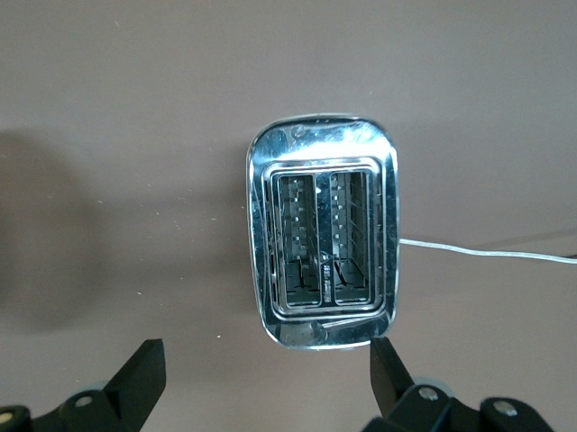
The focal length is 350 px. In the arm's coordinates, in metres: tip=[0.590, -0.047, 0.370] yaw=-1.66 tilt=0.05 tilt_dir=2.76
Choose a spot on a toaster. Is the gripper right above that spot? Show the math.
Toaster: pixel (319, 238)
Going straight down, the gripper lands at: (281, 243)
Gap right in the picture: about 0.039 m
Gap up in the picture: about 0.004 m
Picture right, in the arm's axes = (cos(yaw), sin(yaw)) = (cos(-1.66), sin(-1.66)) = (-0.089, -0.996)
Picture up, in the arm's axes = (-sin(yaw), cos(yaw)) = (0.996, -0.089)
Move = gap right * picture right + gap up * picture up = 0.039 * (-0.089, -0.996) + 0.004 * (0.996, -0.089) = (0.001, -0.039) m
Target = tip + move = (0.590, -0.047) + (0.001, -0.039) = (0.591, -0.086) m
Length of the move = sqrt(0.001^2 + (-0.039)^2) = 0.039 m
Lined up (within 0.02 m)? 0.039 >= 0.02, so no
